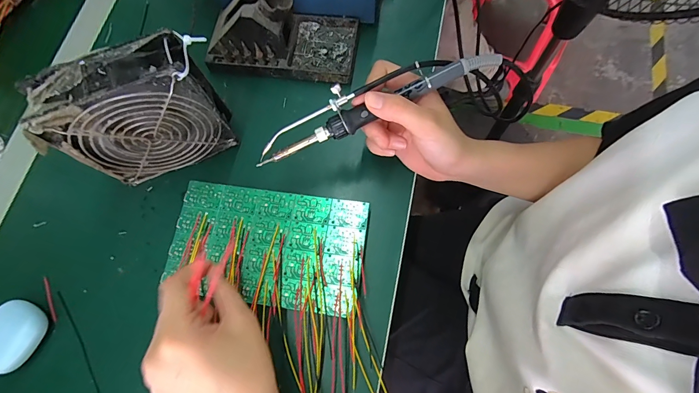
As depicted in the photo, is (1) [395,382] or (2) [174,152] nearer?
(2) [174,152]

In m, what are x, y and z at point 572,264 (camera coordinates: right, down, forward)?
(0.162, 0.049, 0.249)

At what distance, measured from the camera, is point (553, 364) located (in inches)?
8.87

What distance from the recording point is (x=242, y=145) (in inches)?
14.16

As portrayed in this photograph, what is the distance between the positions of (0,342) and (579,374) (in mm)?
443

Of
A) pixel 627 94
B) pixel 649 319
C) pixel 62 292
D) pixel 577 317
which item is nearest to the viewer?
pixel 649 319

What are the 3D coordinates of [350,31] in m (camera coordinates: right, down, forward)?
(0.001, -0.185, 0.383)

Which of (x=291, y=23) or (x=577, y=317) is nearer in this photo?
(x=577, y=317)

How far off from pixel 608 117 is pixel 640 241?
1230 mm

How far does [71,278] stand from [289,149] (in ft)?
0.80

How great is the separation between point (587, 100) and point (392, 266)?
1249 millimetres

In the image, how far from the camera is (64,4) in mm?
478

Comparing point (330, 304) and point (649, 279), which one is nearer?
point (649, 279)

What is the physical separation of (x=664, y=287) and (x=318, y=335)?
0.23 meters

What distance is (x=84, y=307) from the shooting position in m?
0.31

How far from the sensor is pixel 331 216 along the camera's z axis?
31.5 centimetres

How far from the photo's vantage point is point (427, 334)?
1.307ft

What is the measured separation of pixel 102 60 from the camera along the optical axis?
0.810 ft

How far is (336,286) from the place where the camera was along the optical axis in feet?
0.97

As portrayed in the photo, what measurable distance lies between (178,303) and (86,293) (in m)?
0.16

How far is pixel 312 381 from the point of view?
0.28 metres

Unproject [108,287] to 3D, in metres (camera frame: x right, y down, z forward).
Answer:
(-0.226, 0.085, 0.317)

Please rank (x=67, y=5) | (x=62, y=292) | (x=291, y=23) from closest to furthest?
1. (x=62, y=292)
2. (x=291, y=23)
3. (x=67, y=5)
